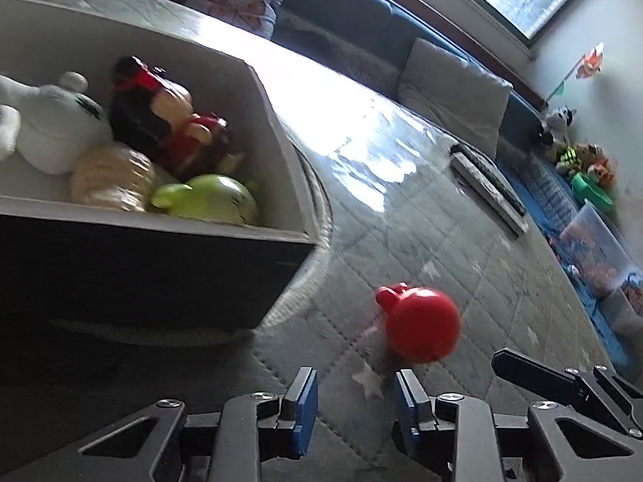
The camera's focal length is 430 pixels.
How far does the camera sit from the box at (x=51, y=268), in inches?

5.1 inches.

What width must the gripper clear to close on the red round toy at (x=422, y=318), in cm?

4.5 centimeters.

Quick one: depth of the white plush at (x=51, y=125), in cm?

16.3 centimeters.

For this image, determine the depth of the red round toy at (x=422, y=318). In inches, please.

9.8 inches.

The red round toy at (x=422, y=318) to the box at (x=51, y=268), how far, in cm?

19.4 centimeters.

